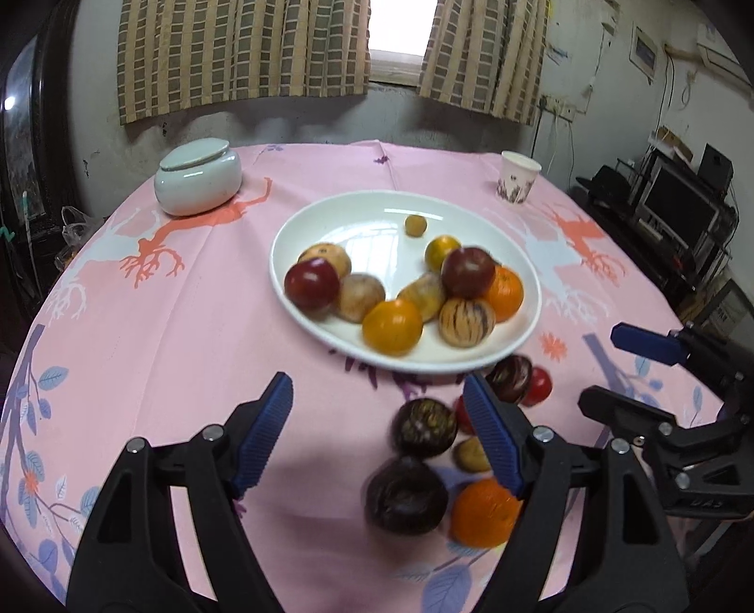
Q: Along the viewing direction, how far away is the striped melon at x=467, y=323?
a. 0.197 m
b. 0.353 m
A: a.
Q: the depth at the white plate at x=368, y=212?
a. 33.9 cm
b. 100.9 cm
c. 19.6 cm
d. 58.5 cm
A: a.
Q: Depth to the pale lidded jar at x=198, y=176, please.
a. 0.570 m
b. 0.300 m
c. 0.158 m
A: b.
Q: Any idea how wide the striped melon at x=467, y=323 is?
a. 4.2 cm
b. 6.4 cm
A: a.
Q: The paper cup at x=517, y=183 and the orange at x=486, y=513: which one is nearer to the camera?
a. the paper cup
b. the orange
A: b.
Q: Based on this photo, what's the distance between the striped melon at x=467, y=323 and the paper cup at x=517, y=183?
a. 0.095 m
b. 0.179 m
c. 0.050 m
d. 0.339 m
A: d.
